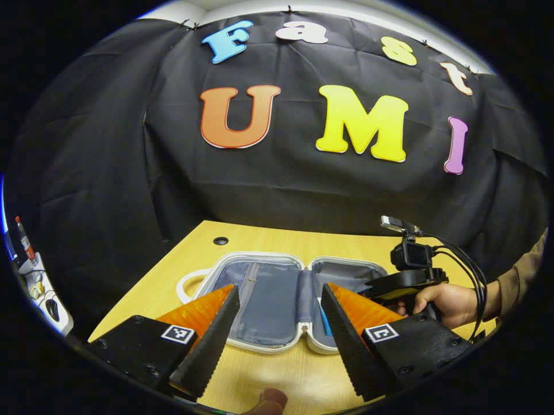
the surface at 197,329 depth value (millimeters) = 75
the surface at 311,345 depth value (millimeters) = 215
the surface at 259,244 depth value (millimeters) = 583
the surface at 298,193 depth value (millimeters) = 641
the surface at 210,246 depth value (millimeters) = 543
